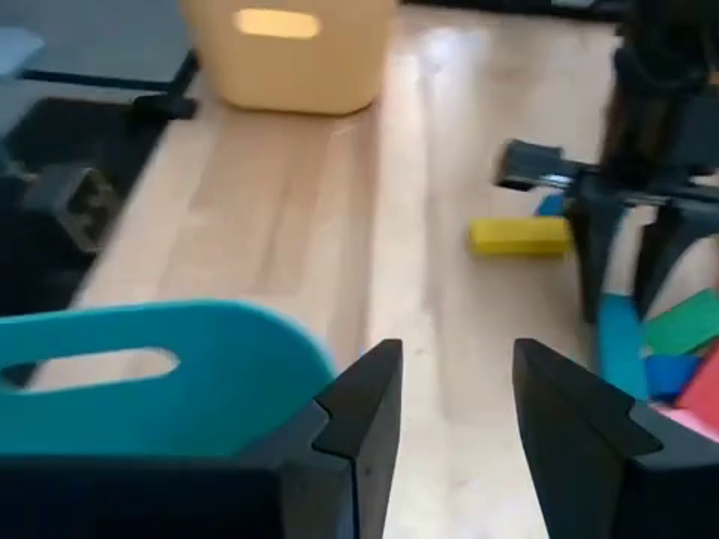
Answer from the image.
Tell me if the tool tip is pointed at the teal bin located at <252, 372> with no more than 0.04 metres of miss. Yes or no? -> No.
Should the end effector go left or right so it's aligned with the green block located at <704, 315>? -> right
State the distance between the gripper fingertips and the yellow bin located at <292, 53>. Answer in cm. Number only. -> 36.0
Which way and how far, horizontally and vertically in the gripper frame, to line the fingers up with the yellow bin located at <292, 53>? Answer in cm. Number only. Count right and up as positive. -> (-10.7, 8.5)
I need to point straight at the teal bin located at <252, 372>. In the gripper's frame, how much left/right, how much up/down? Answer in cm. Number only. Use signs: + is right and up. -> (-7.3, -4.8)
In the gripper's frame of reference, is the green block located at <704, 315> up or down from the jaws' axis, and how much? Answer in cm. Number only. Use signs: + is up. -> -8.3
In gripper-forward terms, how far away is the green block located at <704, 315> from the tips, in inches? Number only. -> 7.5
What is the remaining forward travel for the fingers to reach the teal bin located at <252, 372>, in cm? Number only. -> 6.7
